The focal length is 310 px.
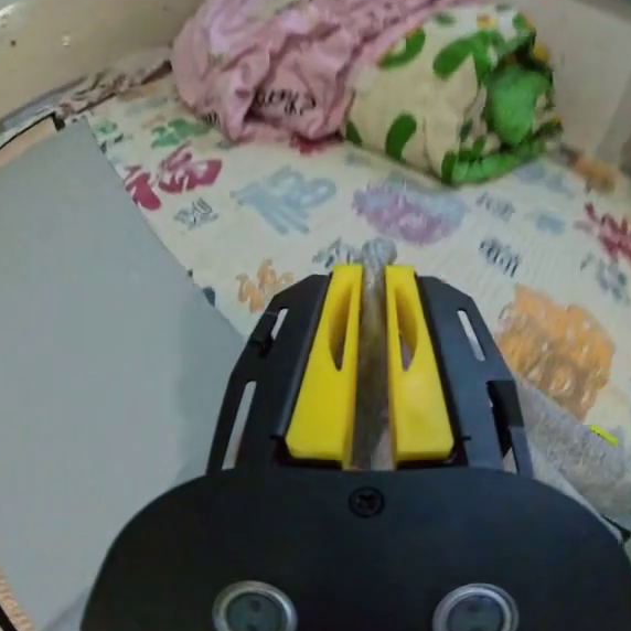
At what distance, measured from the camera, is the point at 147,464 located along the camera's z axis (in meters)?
0.381

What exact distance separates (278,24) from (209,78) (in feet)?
1.021

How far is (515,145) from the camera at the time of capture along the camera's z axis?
803mm

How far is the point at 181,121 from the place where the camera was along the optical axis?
0.985m

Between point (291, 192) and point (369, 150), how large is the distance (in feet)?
1.042

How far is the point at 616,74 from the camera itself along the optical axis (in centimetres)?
62.2

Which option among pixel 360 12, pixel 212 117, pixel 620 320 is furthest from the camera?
pixel 212 117

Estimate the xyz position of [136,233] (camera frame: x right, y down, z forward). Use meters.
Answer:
(-0.415, -0.167, 0.637)

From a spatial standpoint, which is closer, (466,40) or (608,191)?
(466,40)

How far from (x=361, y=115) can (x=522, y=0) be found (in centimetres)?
115.0

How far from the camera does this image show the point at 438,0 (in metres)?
0.614

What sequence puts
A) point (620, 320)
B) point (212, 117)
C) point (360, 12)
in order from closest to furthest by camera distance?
point (620, 320), point (360, 12), point (212, 117)

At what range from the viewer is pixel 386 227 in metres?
0.643

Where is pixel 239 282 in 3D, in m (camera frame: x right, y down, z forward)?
(-0.138, -0.056, 0.560)

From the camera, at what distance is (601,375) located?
42.4 cm

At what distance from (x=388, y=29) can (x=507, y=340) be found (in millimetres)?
941

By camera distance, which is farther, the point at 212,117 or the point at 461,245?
the point at 212,117

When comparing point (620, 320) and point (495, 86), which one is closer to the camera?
point (620, 320)

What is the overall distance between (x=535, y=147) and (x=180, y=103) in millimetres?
1538

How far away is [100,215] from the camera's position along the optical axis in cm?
68.3

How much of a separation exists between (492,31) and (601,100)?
2.641ft

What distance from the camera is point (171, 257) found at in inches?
23.19

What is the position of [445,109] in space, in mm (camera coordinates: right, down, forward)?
(324, -529, 634)
